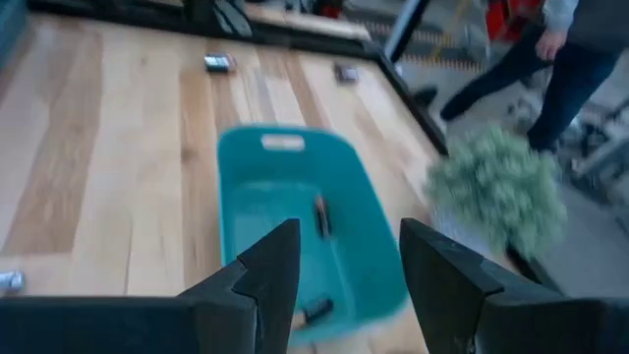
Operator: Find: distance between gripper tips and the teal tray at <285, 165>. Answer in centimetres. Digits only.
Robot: 26.5
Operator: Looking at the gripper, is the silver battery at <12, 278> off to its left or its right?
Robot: left
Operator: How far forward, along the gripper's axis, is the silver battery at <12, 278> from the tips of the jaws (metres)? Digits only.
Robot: 0.097
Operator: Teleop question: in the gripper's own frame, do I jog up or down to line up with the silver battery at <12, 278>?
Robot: down
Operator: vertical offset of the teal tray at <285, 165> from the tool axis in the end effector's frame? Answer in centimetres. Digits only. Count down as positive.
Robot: 5.9
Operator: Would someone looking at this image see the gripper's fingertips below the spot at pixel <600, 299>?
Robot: no
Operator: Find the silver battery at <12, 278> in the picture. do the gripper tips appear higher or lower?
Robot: higher
